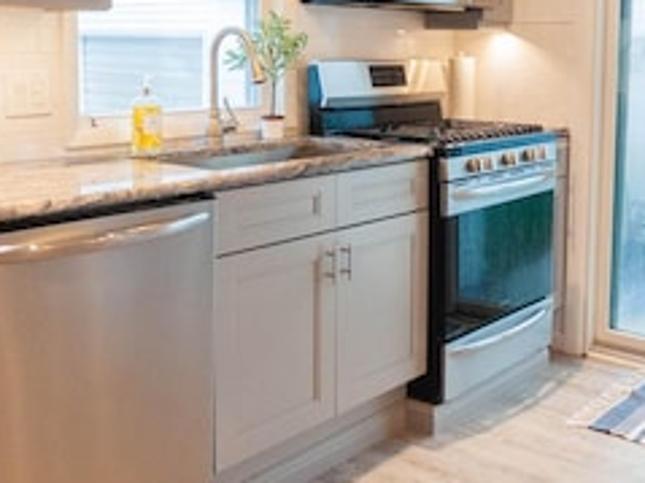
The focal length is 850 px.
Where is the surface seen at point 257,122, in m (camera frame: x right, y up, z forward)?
(-0.22, 0.45, 3.21)

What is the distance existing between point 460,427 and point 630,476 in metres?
0.65

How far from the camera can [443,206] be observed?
2.97 m

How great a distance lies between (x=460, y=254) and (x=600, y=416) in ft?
2.66

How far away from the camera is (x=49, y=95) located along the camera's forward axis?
270cm

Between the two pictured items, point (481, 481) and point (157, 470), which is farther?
point (481, 481)

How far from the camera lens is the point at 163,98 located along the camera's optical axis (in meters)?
3.04

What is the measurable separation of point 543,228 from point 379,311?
959 mm

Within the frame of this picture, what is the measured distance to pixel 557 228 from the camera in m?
3.59

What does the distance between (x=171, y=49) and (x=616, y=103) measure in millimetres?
1849

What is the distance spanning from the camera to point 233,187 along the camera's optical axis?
2371 millimetres

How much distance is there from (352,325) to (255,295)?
423 mm

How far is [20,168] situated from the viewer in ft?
8.29

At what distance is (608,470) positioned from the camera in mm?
2769

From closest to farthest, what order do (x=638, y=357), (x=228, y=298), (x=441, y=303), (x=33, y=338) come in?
(x=33, y=338), (x=228, y=298), (x=441, y=303), (x=638, y=357)

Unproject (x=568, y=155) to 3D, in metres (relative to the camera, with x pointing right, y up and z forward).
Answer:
(1.08, 0.37, 3.59)

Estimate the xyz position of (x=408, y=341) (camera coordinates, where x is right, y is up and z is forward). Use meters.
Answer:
(0.31, -0.34, 3.01)

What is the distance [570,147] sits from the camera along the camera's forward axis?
3.58m

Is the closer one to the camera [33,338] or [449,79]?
[33,338]

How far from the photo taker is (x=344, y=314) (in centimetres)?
277

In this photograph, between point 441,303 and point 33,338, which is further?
point 441,303

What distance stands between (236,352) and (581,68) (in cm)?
194

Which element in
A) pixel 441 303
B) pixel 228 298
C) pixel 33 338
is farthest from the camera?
pixel 441 303
